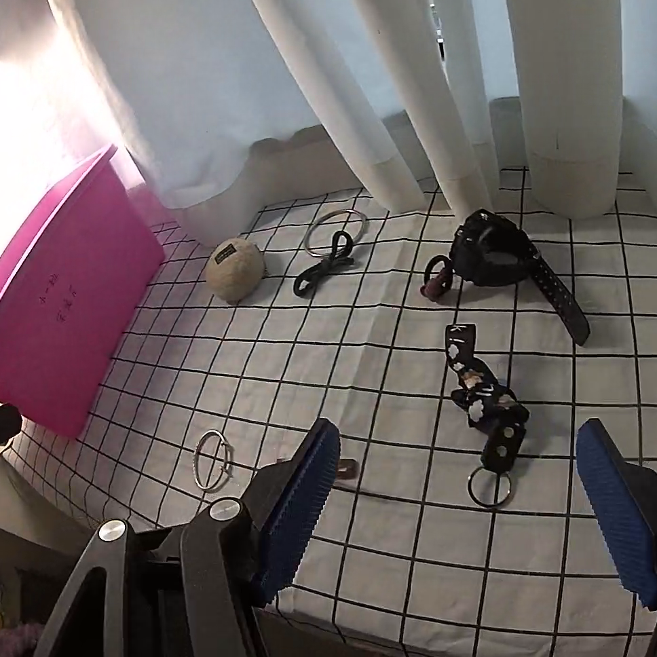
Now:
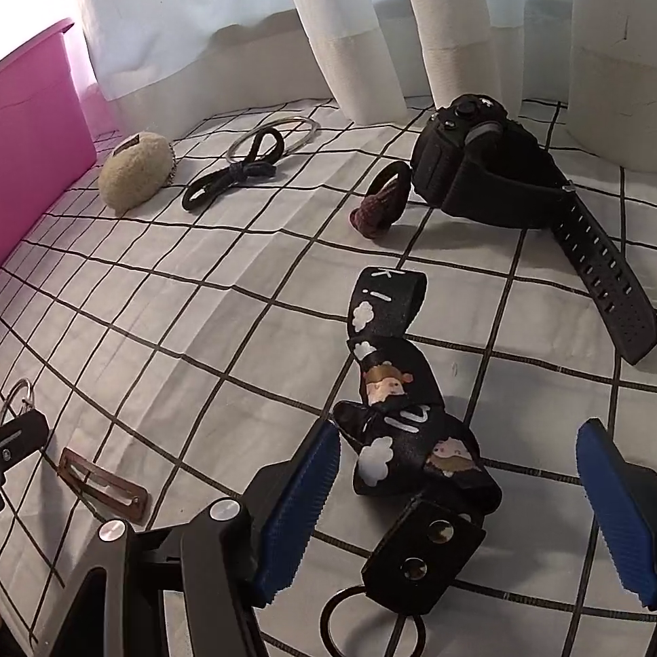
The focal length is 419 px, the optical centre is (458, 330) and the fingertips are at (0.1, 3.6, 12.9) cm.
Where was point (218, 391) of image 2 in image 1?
[380, 400]
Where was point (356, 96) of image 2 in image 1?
[390, 197]
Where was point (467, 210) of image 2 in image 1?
[488, 282]
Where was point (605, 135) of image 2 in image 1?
[556, 202]
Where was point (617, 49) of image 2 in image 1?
[554, 154]
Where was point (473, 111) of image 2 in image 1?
[479, 227]
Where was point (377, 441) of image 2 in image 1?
[475, 402]
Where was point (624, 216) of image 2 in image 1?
[573, 257]
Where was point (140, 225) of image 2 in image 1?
[260, 310]
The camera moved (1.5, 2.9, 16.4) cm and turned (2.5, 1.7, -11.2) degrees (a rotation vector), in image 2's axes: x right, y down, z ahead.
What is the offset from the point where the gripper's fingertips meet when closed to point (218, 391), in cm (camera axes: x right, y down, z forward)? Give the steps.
Match in image 1: (380, 400)
Lens distortion: too large to triangulate
Depth by eye ≈ 14.2 cm
Right of the camera ≈ -9.3 cm
Down from the camera ≈ 2.4 cm
Offset = (right, down, depth) − fingertips = (-9.3, 2.4, 14.2) − (0.1, 3.6, 12.9) = (-9.4, -1.2, 1.3) cm
Between the fingers? no
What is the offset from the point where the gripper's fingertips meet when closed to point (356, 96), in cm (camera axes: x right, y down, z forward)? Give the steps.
Match in image 1: (390, 197)
Lens distortion: too large to triangulate
Depth by eye ≈ 24.8 cm
Right of the camera ≈ -7.0 cm
Down from the camera ≈ -16.0 cm
Offset = (right, down, depth) − fingertips = (-7.0, -16.0, 24.8) − (0.1, 3.6, 12.9) = (-7.1, -19.6, 11.9) cm
Between the fingers? no
